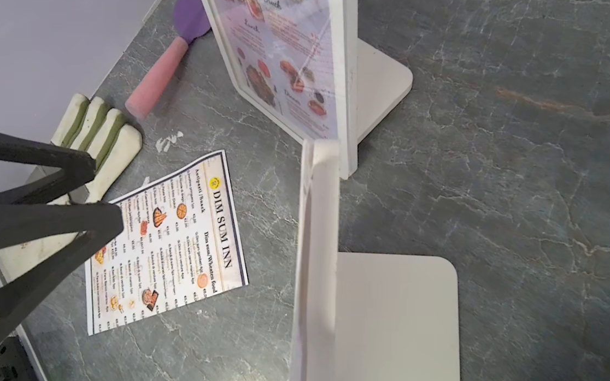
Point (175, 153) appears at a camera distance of 16 inches.
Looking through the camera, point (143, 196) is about 16 inches away.
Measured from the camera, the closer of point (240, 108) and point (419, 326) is point (419, 326).
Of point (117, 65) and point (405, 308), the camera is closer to point (405, 308).
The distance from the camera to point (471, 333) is 11 inches.
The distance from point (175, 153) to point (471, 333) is 13 inches.
